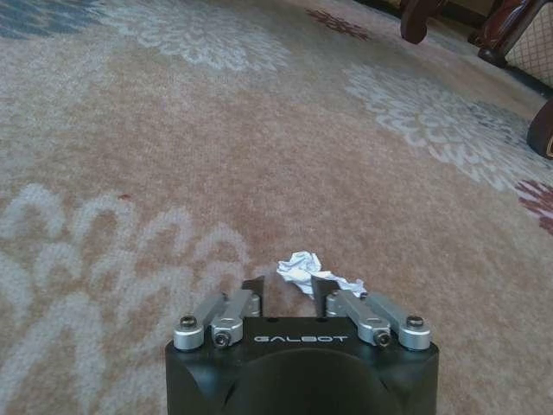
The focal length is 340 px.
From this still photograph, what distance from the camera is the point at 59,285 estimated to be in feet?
0.613

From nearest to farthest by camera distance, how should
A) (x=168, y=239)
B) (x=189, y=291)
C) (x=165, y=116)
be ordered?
(x=189, y=291) → (x=168, y=239) → (x=165, y=116)

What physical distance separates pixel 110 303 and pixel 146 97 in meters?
0.241

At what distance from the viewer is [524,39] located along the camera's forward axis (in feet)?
4.143

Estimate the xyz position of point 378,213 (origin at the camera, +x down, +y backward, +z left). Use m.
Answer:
(0.004, -0.338, -0.106)

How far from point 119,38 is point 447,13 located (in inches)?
104.13

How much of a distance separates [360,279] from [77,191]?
0.220 metres

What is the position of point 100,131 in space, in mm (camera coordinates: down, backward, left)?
(-67, -291, 149)

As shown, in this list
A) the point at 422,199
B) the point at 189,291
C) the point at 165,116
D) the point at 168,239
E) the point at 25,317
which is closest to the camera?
the point at 25,317

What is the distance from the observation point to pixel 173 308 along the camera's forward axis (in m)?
0.200

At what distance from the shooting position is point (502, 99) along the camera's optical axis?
94.2cm

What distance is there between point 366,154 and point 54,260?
35.0cm

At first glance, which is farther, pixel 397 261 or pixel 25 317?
pixel 397 261

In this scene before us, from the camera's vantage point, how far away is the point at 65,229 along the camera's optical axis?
0.699 feet

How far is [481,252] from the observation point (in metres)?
0.348

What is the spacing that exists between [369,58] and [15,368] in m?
0.843

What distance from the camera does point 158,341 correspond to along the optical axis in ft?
0.602

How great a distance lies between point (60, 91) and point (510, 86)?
1357 millimetres

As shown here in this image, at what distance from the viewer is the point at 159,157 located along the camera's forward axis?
29.2cm

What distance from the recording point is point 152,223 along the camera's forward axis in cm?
23.9

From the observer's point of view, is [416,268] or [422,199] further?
[422,199]

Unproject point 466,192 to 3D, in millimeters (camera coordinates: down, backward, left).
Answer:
(-23, -439, -253)

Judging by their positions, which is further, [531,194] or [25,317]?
[531,194]
